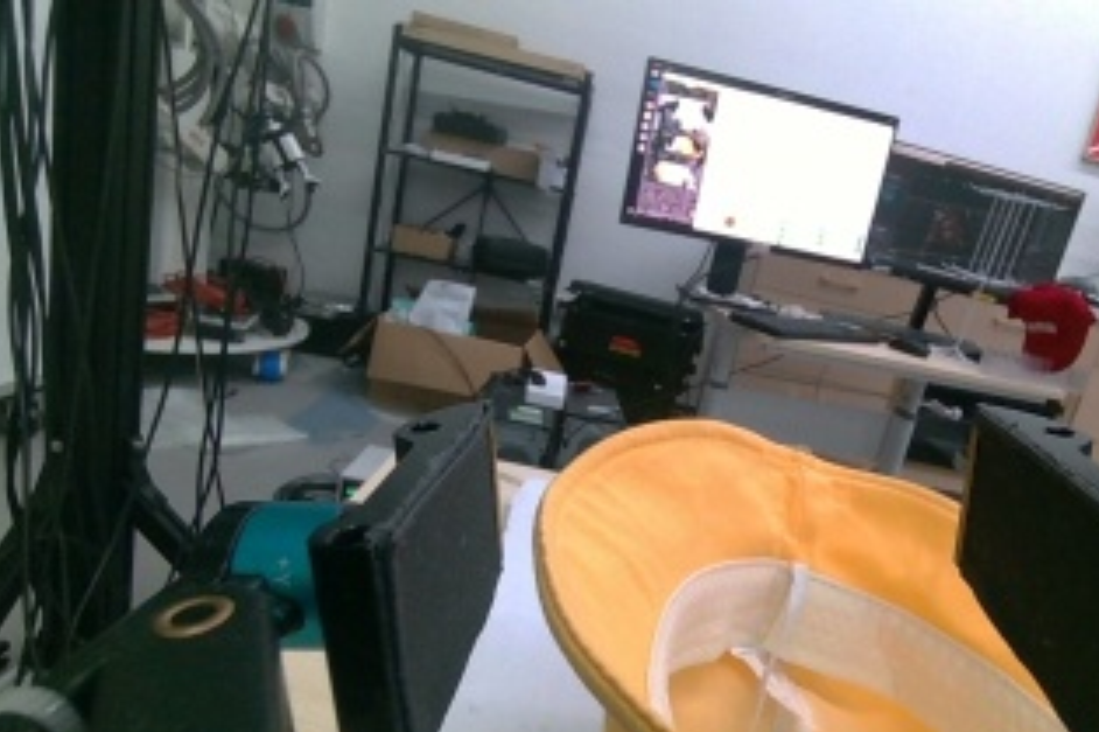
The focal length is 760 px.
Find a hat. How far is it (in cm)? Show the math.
Pixel: (1051, 306)
Edge pixels: (1041, 286), (1070, 365)
Apparent size = √((1070 - 1041)² + (365 - 286)²) = 84 px
Physical size ≈ 19.3 cm
Distance = focal length × physical size / apparent size = 760 × 19.3 / 84 = 174.6 cm
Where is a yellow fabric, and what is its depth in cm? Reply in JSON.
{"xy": [680, 499], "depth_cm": 22.1}
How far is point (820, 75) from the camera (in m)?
3.055
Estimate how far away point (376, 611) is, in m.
0.069
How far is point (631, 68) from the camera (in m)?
3.025
